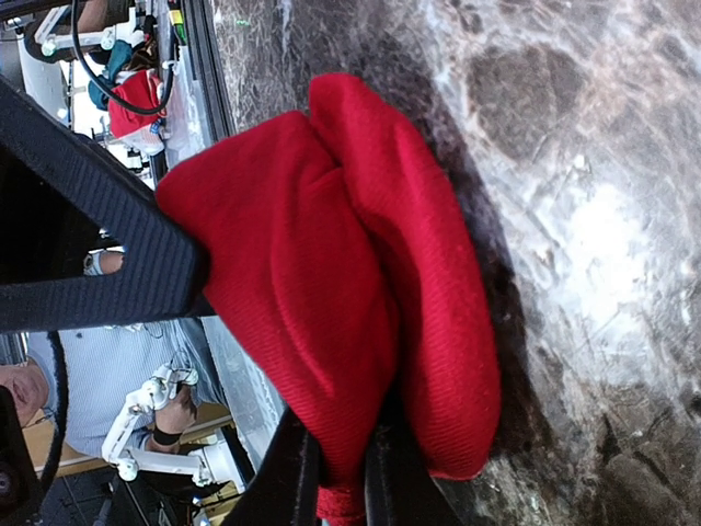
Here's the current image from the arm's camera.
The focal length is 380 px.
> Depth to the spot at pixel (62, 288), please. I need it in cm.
5.9 cm
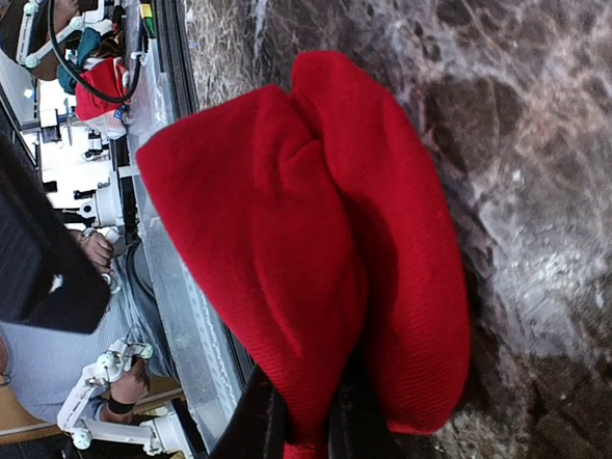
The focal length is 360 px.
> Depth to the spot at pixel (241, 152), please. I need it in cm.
6.9 cm
